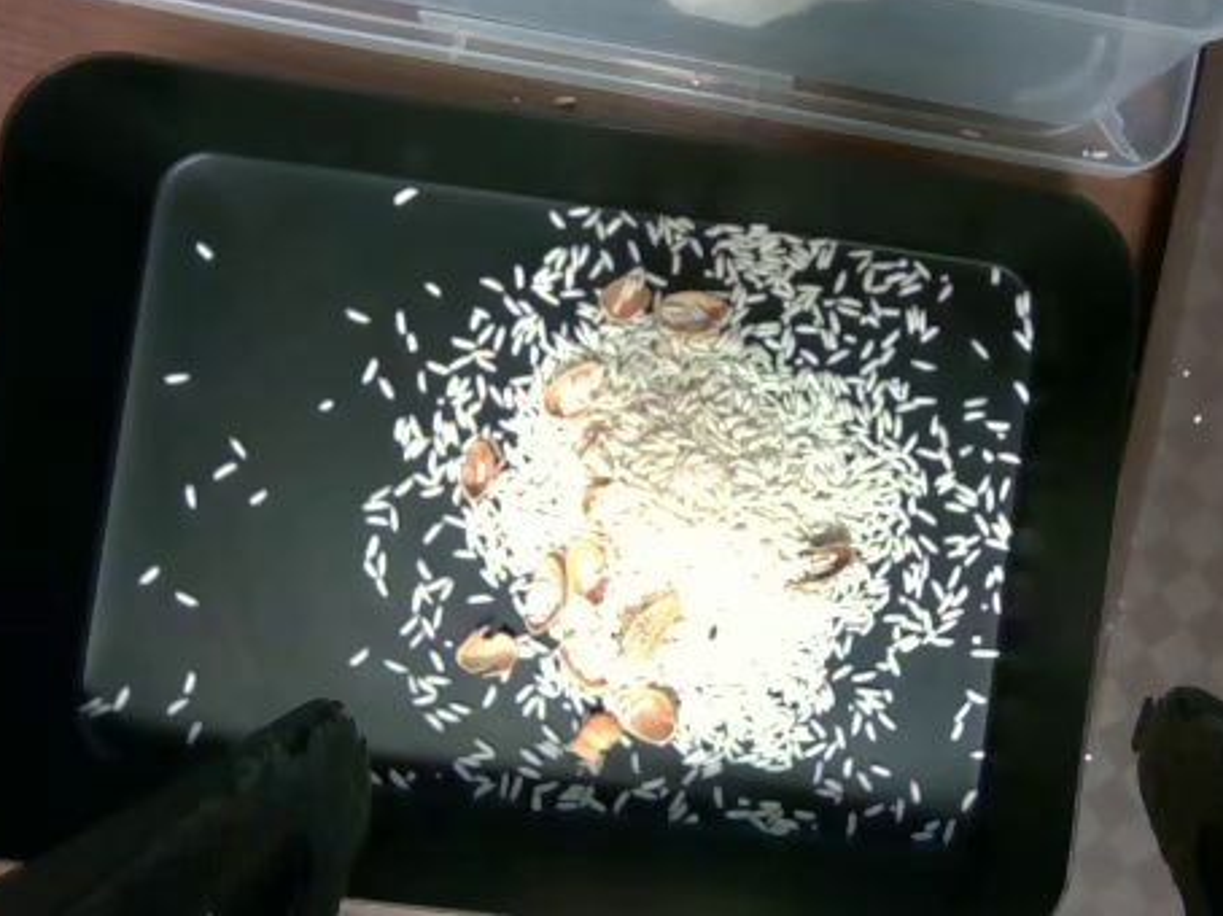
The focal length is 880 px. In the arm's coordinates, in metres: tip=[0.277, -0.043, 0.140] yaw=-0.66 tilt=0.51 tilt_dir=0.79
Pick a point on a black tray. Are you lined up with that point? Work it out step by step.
Black tray: pixel (17, 777)
Where the gripper would land: (705, 583)
Gap right in the picture ≈ -0.170 m
Gap up in the picture ≈ -0.046 m
Picture right, in the arm's axes = (cos(yaw), sin(yaw)) = (cos(-0.66), sin(-0.66)) = (0.790, -0.613)
Picture up, in the arm's axes = (-sin(yaw), cos(yaw)) = (0.613, 0.790)
Move = gap right × picture right + gap up × picture up = -0.170 × (0.790, -0.613) + (-0.046) × (0.613, 0.790) = (-0.162, 0.068) m
Goal = tip + move = (0.277, -0.043) + (-0.162, 0.068) = (0.115, 0.025) m
Distance to move = √((-0.162)² + 0.068²) = 0.176 m
Lined up (within 0.02 m)? 0.176 ≥ 0.02, so no
